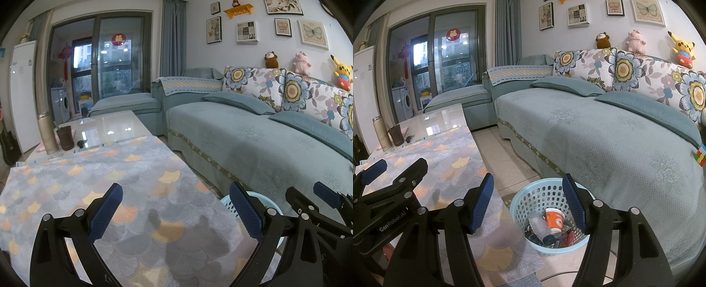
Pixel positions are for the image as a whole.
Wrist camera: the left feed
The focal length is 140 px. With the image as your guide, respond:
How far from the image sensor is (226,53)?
1.393 m

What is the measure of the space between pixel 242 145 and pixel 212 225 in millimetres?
416

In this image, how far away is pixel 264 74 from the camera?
2.729ft

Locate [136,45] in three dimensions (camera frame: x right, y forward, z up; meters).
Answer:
(-0.757, 1.922, 1.881)

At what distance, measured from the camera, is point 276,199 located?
402mm

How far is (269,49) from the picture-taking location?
873 mm

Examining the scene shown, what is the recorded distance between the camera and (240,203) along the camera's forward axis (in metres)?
0.083

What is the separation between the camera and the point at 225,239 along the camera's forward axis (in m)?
0.177

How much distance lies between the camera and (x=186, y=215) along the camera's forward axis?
22.8 cm

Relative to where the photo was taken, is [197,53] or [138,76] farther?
[138,76]

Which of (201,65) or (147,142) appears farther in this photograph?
(201,65)

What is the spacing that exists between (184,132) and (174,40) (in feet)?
6.721

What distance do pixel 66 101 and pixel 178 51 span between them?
115.46 inches

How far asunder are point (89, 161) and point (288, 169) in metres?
0.679

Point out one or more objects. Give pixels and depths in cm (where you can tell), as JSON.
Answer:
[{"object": "tall beige flask", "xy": [48, 135]}, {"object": "glass tabletop", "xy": [110, 126]}, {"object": "brown cup", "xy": [65, 138], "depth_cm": 43.1}, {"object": "fan-patterned tablecloth", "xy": [88, 176], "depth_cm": 31.0}]

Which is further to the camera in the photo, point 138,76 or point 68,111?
point 68,111

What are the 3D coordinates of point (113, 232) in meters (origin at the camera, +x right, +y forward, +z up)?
(-0.109, 0.182, -0.150)

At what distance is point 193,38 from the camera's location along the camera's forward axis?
72.47 inches
